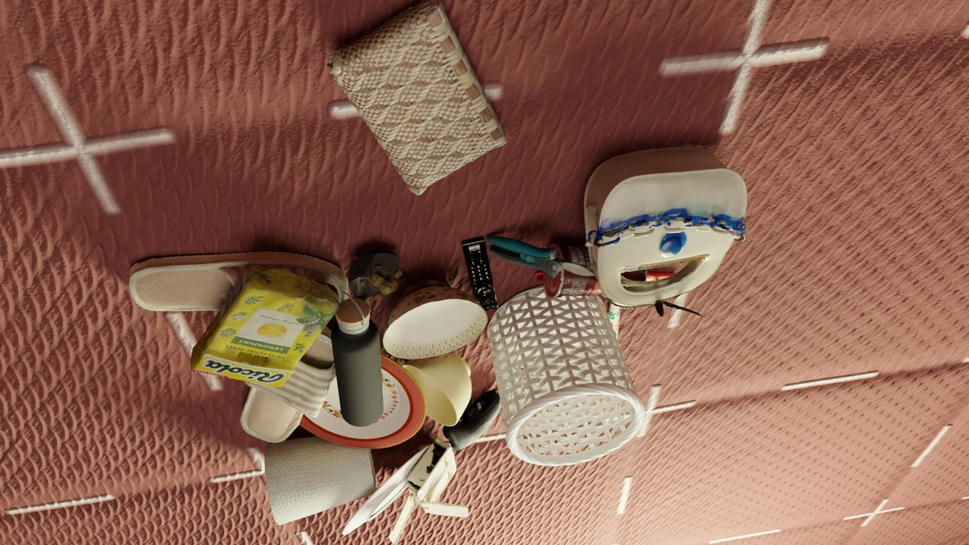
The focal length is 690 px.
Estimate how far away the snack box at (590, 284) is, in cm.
92.4
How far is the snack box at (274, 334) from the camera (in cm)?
85.4
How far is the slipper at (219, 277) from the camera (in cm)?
87.1
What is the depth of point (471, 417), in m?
1.13
